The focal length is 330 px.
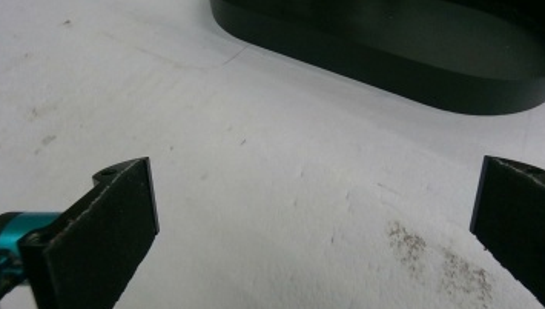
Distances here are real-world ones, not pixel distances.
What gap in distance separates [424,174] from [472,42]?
139mm

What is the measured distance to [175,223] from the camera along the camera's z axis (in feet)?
0.574

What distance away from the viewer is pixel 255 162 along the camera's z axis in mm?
197

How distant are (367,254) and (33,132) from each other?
22.2 centimetres

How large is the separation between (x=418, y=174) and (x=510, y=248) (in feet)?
0.359

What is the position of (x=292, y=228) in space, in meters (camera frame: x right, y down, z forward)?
(0.010, 0.038, 0.170)

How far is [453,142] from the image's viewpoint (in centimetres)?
19.9

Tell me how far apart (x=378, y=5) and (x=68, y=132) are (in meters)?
0.266

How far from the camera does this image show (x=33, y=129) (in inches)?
8.74

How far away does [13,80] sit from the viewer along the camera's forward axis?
25.6 cm

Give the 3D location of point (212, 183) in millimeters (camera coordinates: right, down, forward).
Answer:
(-34, 17, 189)

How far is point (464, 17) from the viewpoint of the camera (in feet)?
0.904

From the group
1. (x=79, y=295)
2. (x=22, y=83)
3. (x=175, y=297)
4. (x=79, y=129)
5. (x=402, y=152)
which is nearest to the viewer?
(x=79, y=295)

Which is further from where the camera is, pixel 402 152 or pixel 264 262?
pixel 402 152

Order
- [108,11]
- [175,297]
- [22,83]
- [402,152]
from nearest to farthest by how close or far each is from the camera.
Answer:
1. [175,297]
2. [402,152]
3. [22,83]
4. [108,11]

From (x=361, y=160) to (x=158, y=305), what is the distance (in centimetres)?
12.9

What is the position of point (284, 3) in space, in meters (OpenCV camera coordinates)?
(0.011, -0.136, 0.301)

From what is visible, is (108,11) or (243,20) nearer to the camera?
(243,20)

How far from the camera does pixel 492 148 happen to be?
194 mm

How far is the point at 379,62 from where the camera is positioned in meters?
0.215

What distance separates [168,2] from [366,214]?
10.62 inches

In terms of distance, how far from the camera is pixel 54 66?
0.264m
